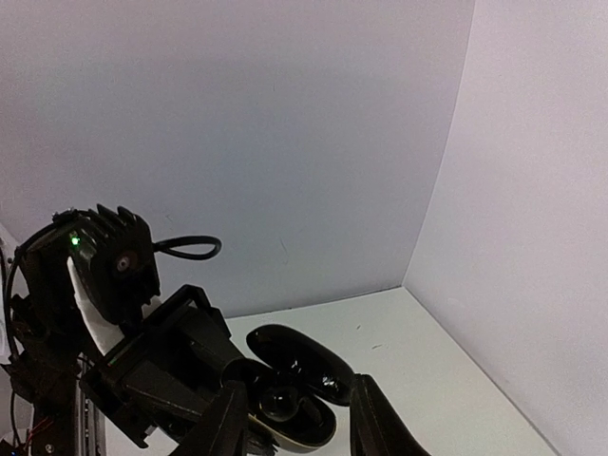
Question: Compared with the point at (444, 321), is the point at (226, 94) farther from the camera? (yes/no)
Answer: No.

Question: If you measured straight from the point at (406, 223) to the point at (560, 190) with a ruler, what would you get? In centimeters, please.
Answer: 37.1 centimeters.

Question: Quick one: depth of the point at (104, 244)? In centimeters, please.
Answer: 11.7 centimeters.

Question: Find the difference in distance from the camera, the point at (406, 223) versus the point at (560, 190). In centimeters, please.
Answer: 31.3 centimeters.

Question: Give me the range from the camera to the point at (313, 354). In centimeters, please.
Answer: 12.9 centimeters.

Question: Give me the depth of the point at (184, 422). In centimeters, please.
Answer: 15.1 centimeters.

